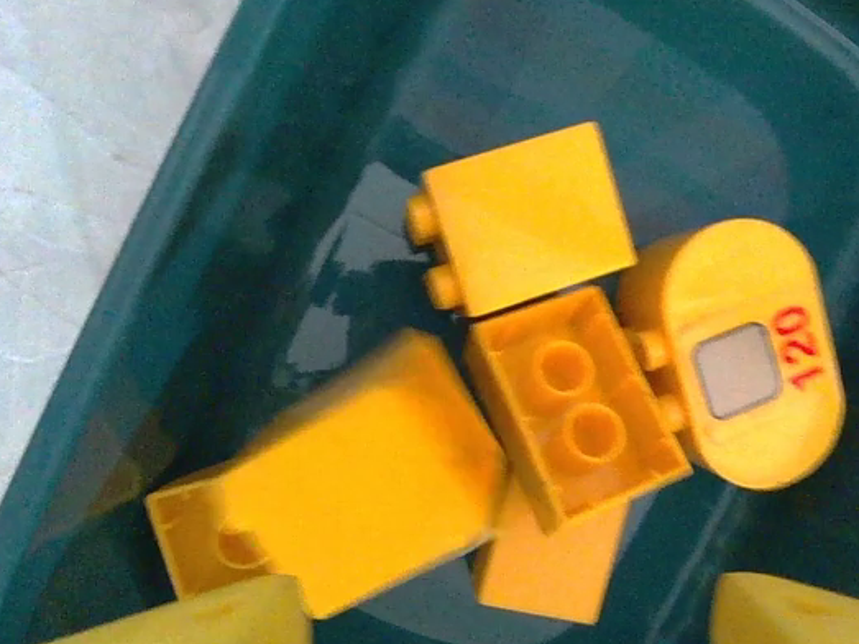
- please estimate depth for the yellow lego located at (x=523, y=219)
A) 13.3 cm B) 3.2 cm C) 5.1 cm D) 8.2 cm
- A
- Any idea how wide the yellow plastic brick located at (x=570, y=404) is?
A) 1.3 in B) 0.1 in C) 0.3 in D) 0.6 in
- A
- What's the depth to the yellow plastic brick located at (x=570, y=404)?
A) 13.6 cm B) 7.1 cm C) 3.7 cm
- A
